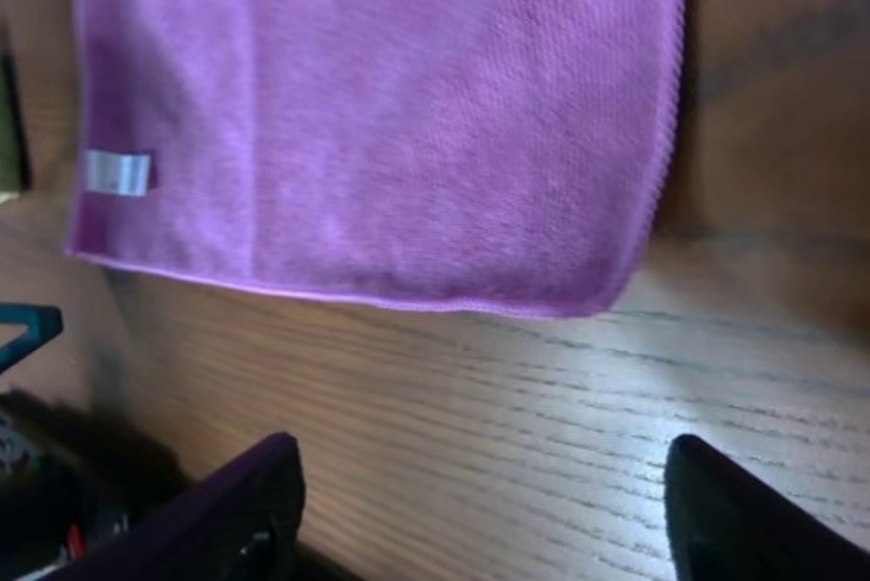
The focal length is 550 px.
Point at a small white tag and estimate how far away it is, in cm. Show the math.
Location: (119, 171)
Endpoints: (86, 170), (147, 177)
Size in the image = sqrt((147 - 86)^2 + (177 - 170)^2) = 61 px
True size ≈ 3.3 cm
Depth = focal length * true size / size in the image = 550 * 3.3 / 61 = 29.8 cm
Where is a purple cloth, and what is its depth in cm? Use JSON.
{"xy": [401, 126], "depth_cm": 18.0}
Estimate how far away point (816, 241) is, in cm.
11.8
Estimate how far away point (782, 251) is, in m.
0.12
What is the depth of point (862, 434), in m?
0.12
